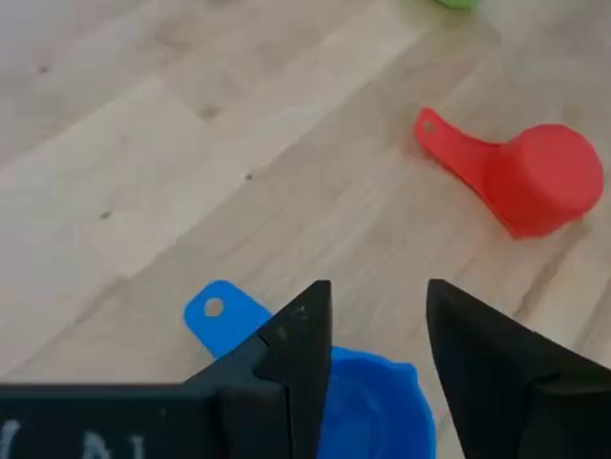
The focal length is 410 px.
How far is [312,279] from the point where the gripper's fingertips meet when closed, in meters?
0.147

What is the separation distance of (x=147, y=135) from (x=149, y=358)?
0.132 meters

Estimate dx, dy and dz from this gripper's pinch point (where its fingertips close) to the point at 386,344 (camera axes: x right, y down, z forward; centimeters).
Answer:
(3.0, 5.0, 14.1)

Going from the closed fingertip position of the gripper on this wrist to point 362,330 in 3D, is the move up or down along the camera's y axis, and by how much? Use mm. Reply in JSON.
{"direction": "down", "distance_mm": 41}

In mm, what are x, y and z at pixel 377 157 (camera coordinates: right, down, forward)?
(51, -50, 287)

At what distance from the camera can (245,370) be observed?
6.2 cm

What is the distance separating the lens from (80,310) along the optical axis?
22.6cm

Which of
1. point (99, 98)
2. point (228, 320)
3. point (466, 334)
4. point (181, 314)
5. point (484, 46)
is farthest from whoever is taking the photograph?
point (484, 46)

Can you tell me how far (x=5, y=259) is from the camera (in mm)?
228

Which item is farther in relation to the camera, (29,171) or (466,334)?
(29,171)

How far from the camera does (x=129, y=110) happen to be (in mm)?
264

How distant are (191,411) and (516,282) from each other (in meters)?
0.290

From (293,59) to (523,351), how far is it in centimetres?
27.7

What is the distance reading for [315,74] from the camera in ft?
0.977

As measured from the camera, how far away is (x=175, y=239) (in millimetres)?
246

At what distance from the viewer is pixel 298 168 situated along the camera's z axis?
0.273 meters

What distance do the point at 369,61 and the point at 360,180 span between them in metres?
0.100

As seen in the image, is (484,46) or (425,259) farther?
(484,46)

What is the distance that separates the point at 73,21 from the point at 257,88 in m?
0.121

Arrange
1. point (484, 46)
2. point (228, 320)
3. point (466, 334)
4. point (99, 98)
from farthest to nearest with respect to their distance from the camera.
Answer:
1. point (484, 46)
2. point (99, 98)
3. point (228, 320)
4. point (466, 334)

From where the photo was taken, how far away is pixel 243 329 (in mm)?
200

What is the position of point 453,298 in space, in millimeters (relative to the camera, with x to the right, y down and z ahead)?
(33, 16, 90)

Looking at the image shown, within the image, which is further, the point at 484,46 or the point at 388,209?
the point at 484,46

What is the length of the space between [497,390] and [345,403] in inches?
6.12

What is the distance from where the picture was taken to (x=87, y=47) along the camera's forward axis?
0.272m

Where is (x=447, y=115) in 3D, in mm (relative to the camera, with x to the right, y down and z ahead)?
(110, -88, 310)

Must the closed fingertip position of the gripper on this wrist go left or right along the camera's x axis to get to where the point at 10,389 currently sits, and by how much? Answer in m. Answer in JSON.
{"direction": "left", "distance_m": 0.046}
